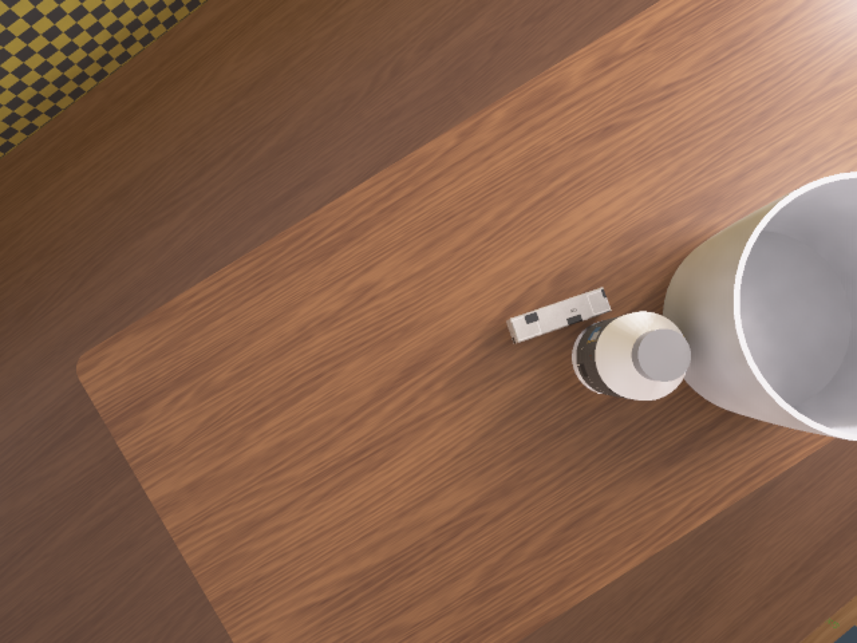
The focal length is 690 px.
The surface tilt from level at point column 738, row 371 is 89°.
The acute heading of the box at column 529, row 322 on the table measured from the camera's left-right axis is 19°.
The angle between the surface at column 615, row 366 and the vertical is 31°.
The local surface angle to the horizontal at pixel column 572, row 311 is 0°.
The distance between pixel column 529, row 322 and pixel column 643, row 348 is 110 mm.
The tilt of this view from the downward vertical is 4°.
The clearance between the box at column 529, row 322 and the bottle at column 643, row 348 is 5 mm.
